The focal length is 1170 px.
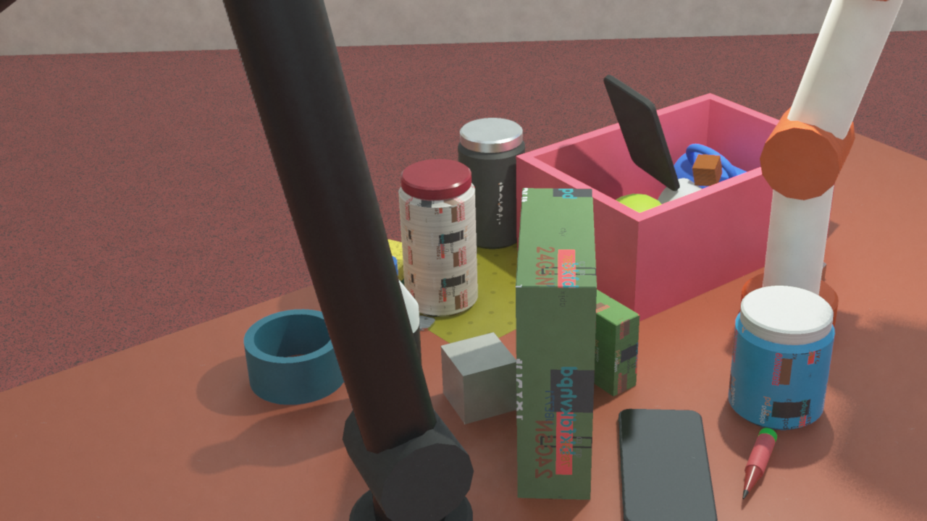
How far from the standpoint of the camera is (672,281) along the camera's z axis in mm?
1224

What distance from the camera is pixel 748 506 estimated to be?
0.97 metres

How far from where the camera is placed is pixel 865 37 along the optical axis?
1.02 m

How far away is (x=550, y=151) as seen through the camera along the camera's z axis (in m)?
1.31

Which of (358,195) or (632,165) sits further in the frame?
(632,165)

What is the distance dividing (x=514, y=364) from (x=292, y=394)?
21.3 centimetres

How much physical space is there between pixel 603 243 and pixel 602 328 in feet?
0.51

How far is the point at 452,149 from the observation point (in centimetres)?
319.7

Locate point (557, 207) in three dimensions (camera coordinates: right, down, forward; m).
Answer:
(0.080, -0.045, 0.995)

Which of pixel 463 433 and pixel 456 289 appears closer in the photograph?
pixel 463 433

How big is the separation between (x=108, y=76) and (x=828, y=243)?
2952mm

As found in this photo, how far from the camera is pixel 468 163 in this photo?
131.5 cm

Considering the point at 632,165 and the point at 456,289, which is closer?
the point at 456,289

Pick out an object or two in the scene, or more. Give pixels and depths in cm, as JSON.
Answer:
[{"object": "phone", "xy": [642, 132], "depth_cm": 126.6}, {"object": "cube", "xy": [707, 170], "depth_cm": 131.0}]

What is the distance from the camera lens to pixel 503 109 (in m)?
3.44

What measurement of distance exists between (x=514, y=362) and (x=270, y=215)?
190.2cm

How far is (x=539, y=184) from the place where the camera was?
1280 mm

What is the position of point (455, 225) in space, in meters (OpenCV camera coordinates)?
(-0.008, -0.035, 1.183)
